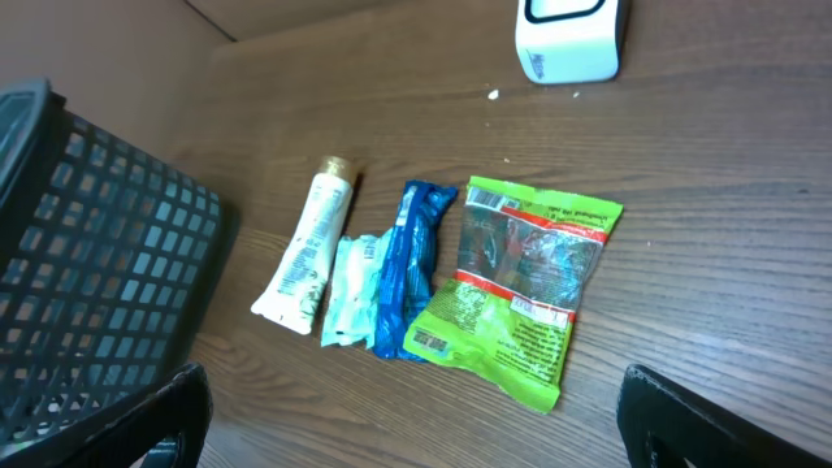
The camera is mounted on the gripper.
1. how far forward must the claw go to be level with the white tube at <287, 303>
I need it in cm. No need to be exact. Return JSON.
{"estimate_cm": 33}
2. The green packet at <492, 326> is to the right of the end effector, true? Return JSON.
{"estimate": true}
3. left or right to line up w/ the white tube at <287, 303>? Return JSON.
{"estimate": "left"}
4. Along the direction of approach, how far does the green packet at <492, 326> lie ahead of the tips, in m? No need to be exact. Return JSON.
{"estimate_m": 0.22}
